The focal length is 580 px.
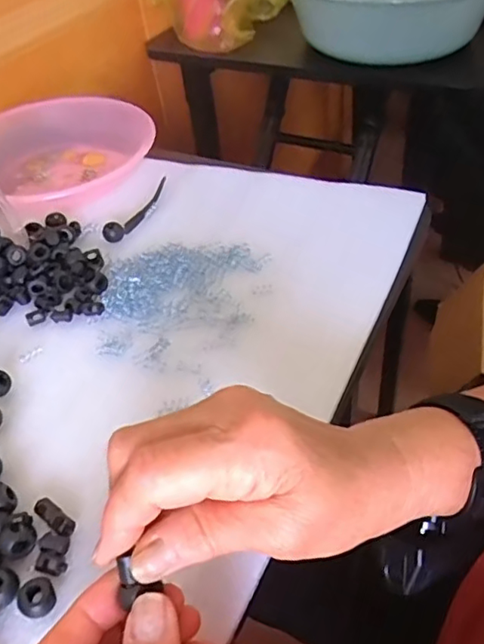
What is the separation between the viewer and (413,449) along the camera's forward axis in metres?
0.265

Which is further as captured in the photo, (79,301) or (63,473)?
(79,301)

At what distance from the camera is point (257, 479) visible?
214 mm

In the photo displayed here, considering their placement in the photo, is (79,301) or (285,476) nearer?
(285,476)

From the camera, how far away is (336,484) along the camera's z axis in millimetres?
223

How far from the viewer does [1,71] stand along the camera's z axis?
70.3cm

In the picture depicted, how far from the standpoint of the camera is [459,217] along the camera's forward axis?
144.5cm

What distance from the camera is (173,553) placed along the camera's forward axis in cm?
23.1

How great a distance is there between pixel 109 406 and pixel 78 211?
22.2cm

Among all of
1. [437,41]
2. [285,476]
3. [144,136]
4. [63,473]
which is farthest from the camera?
[437,41]

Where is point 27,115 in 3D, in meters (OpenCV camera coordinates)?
(-0.214, -0.208, 0.592)

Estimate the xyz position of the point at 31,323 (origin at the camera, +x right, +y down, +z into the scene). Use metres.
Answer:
(-0.152, 0.002, 0.429)

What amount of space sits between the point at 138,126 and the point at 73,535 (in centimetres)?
40.8

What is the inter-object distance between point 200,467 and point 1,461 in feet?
0.593

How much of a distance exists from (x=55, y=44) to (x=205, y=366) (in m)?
0.606

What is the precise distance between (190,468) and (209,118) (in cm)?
77.4

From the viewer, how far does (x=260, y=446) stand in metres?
0.213

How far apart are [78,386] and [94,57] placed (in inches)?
23.78

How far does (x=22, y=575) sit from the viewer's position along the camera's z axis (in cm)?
29.6

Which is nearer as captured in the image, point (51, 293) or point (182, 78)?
point (51, 293)

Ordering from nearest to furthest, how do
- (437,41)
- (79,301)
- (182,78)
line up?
(79,301), (437,41), (182,78)

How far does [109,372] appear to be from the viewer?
388mm

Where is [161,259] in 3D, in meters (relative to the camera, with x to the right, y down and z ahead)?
(-0.063, -0.049, 0.459)
